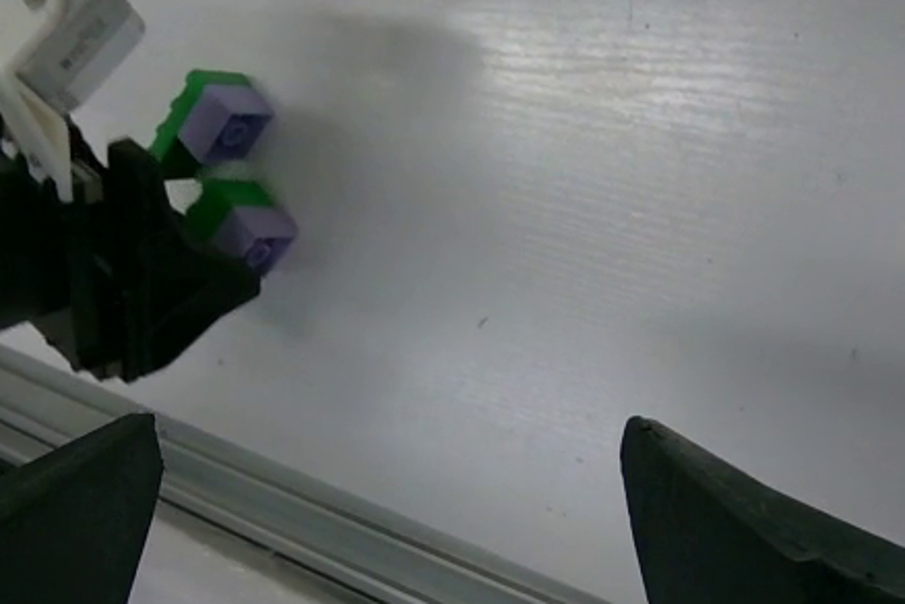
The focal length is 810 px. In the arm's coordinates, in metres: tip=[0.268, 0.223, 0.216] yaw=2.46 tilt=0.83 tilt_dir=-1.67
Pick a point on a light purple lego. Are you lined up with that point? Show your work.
Light purple lego: pixel (228, 118)
Spot straight below the gripper: (671, 290)
Offset right in the image ~ -0.203 m
Offset up in the image ~ 0.067 m
Image right, in the arm's axes = (cos(yaw), sin(yaw)) = (cos(2.46), sin(2.46)) = (-0.777, 0.630)
Image up, in the arm's axes = (-sin(yaw), cos(yaw)) = (-0.630, -0.777)
Move = offset right * image right + offset up * image up = -0.203 * (-0.777, 0.630) + 0.067 * (-0.630, -0.777) = (0.116, -0.180) m
New position = tip + move = (0.268, 0.223) + (0.116, -0.180) = (0.384, 0.043) m
Distance to move = sqrt(0.116**2 + (-0.180)**2) = 0.214 m
Lined up (within 0.02 m)? 0.214 >= 0.02, so no
